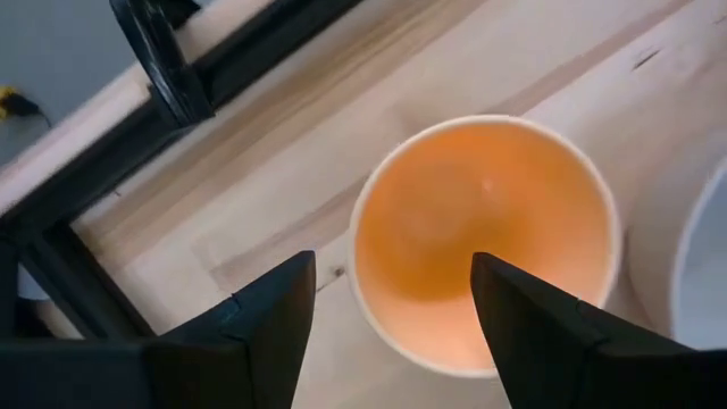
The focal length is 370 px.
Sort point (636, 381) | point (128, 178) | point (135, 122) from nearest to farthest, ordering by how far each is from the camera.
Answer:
point (636, 381) < point (135, 122) < point (128, 178)

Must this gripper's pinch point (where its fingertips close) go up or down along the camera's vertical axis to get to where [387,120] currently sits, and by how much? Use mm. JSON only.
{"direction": "up", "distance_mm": 66}

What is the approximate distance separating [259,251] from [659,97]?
0.236 meters

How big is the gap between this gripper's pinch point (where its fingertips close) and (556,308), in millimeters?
47

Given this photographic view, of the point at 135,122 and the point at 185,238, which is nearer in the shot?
the point at 135,122

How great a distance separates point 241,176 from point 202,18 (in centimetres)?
8.3

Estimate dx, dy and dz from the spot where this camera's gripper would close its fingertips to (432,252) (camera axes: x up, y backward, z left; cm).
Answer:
(-0.4, -8.2, -2.4)

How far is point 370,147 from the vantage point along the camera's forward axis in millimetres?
203

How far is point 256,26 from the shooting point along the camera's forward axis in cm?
18.0

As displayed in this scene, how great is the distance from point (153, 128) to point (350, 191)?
10.8cm

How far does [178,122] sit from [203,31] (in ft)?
0.166

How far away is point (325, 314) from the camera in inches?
8.69

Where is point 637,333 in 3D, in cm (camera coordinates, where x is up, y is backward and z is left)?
(-2.2, -6.2, -4.7)

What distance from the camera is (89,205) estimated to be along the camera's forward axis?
0.215 m

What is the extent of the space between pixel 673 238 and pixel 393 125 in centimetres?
13.4

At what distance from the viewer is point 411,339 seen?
0.129 m

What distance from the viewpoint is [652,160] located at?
0.199 meters

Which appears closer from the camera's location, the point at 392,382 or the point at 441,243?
the point at 441,243

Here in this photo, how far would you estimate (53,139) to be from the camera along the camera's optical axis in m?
0.199

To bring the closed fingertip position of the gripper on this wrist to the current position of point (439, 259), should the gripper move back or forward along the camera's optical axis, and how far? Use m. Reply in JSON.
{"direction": "forward", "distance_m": 0.081}

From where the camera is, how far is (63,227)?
0.211 metres

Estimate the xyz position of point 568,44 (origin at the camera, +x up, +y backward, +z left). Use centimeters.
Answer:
(8.5, -19.1, -10.6)

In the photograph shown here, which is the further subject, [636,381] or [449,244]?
[449,244]

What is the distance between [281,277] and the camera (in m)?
0.087

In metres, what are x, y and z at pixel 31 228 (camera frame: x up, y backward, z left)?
(-0.012, -0.200, 0.184)

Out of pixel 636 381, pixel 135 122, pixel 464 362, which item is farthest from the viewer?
pixel 135 122

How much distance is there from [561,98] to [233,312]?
19.7 cm
